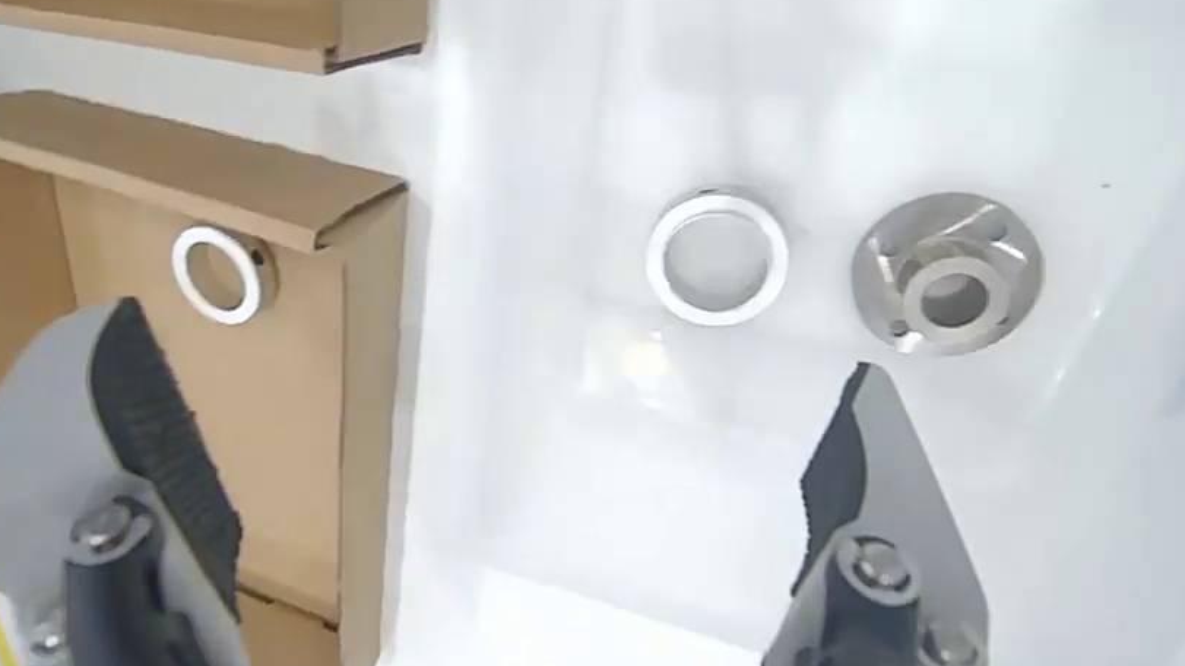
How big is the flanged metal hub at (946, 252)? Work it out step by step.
Physical size ≈ 5.2 cm
Endpoints: (946, 193), (946, 354)
Size in pixels = 354 - 193 = 161 px
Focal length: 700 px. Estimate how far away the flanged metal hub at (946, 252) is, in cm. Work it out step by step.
Depth = focal length × physical size / size in pixels = 700 × 5.2 / 161 = 22.6 cm
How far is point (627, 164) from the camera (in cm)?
25.4
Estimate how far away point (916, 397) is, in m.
0.255
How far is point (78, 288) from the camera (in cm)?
39.1
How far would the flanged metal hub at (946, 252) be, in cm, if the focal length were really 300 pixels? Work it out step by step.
Depth = focal length × physical size / size in pixels = 300 × 5.2 / 161 = 9.7 cm
